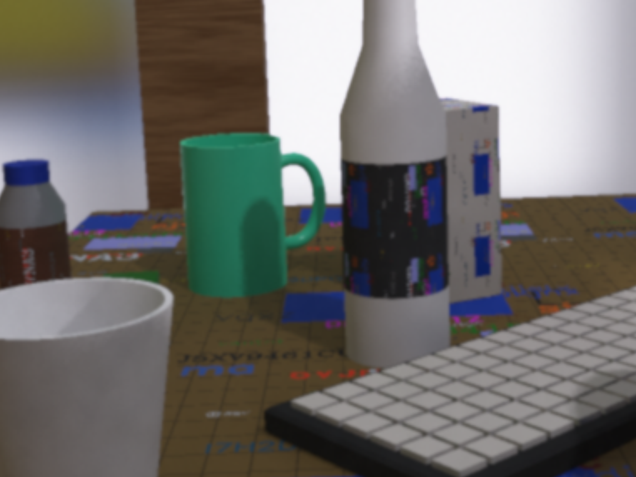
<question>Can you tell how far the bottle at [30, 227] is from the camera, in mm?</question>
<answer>755</answer>
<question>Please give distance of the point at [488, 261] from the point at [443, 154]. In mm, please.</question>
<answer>154</answer>
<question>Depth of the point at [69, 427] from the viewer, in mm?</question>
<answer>429</answer>
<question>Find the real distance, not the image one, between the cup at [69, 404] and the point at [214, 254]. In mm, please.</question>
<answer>360</answer>
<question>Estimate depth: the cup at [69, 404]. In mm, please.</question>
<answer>425</answer>
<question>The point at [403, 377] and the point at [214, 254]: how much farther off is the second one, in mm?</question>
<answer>216</answer>
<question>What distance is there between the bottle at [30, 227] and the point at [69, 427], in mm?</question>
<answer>349</answer>
